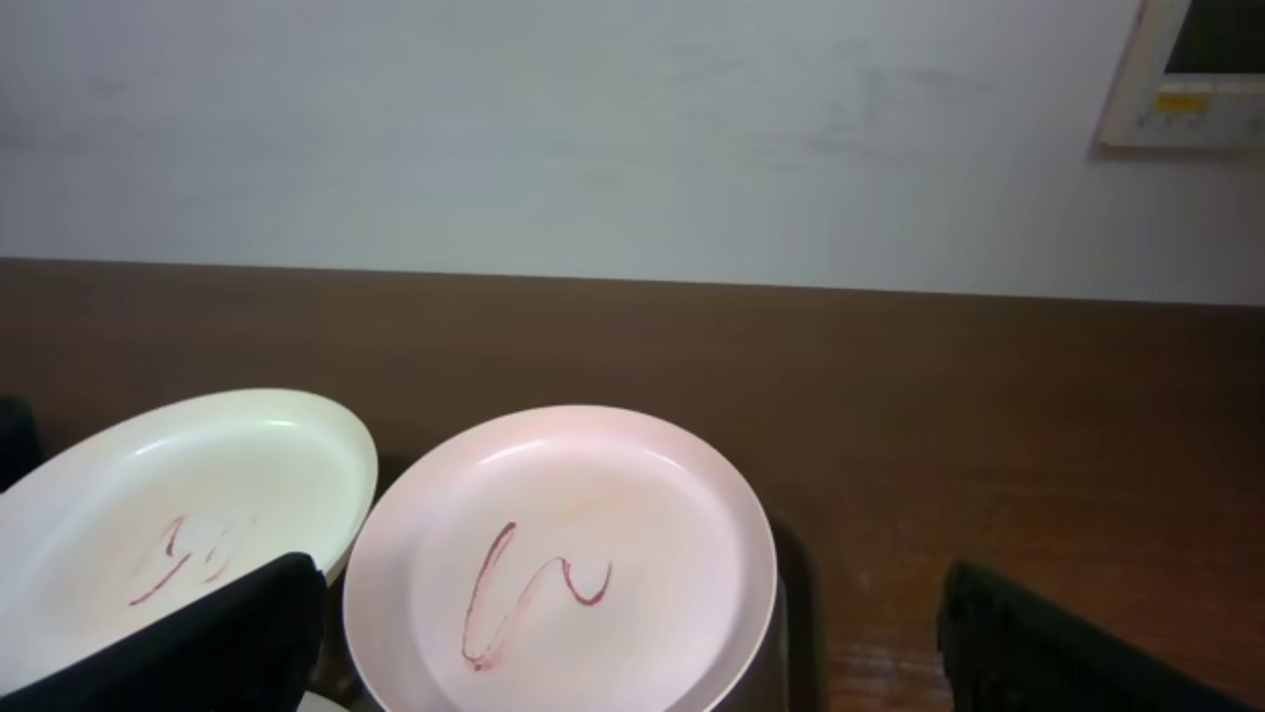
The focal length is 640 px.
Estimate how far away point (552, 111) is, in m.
0.52
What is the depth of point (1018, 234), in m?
0.52
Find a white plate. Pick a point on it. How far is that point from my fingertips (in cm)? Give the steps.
Where the fingertips would meet: pixel (625, 589), depth ≈ 9.5 cm
White plate: pixel (564, 564), depth ≈ 29.2 cm
Forward = object depth − fingertip depth = 29.2 − 9.5 = 19.7 cm
Right of the fingertips ≈ -2.8 cm
Down from the fingertips ≈ 6.1 cm
Straight-line distance = √(forward² + right² + down²) = √(19.7² + (-2.8)² + 6.1²) = 20.8 cm
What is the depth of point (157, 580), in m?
0.29
